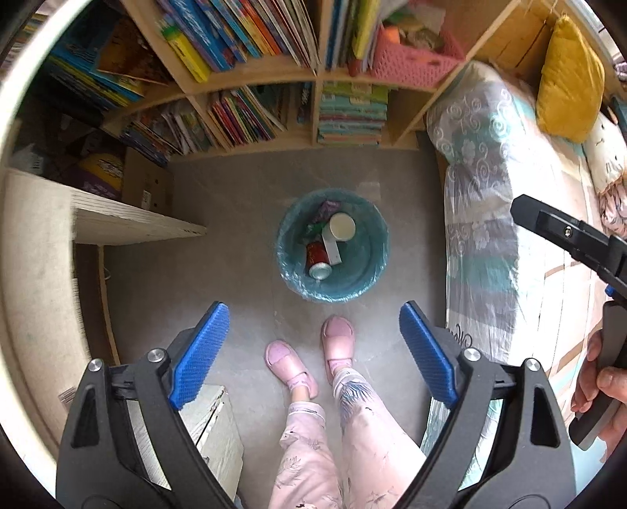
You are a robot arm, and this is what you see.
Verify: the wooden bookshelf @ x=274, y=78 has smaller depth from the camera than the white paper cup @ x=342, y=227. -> Yes.
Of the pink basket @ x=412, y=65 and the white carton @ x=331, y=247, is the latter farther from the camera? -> Yes.
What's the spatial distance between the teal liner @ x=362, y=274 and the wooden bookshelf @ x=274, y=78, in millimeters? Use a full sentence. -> The actual distance between the teal liner @ x=362, y=274 and the wooden bookshelf @ x=274, y=78 is close to 495 millimeters.
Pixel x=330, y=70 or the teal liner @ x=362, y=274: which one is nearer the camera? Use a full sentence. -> Between pixel x=330, y=70 and the teal liner @ x=362, y=274, the one more in the foreground is pixel x=330, y=70.
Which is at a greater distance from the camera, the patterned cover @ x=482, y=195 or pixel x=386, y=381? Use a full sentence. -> Of the pair the patterned cover @ x=482, y=195 and pixel x=386, y=381, the one farther out is pixel x=386, y=381.
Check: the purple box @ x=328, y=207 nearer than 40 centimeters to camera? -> No.
